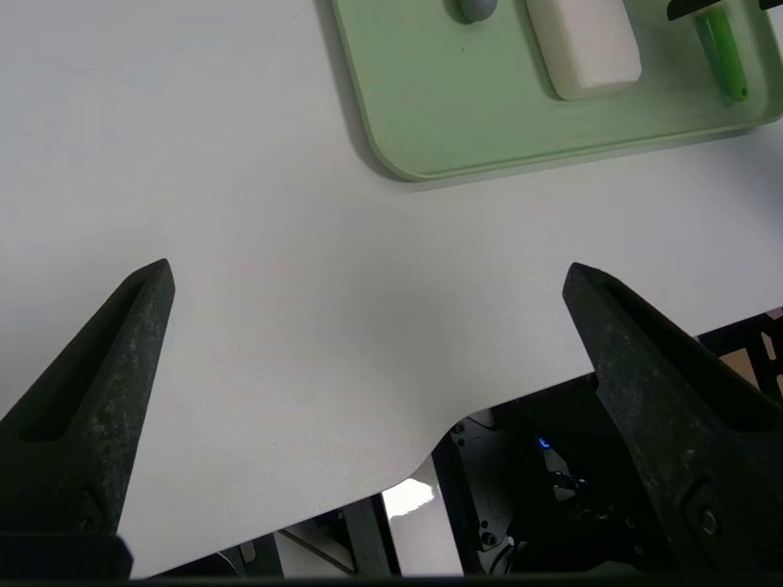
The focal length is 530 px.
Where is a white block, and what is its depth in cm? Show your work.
Pixel: (582, 27)
Edges: (541, 54), (632, 28)
Size in the image = √((632 - 541)² + (54 - 28)²) = 95 px
Real size ≈ 6.3 cm
Depth = focal length × real size / size in the image = 530 × 6.3 / 95 = 35.1 cm
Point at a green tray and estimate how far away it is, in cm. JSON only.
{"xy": [463, 111], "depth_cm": 33.9}
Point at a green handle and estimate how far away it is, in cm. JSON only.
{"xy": [724, 37], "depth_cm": 40.7}
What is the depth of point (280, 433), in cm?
28.1
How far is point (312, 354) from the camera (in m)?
0.292
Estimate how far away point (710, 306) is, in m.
0.380
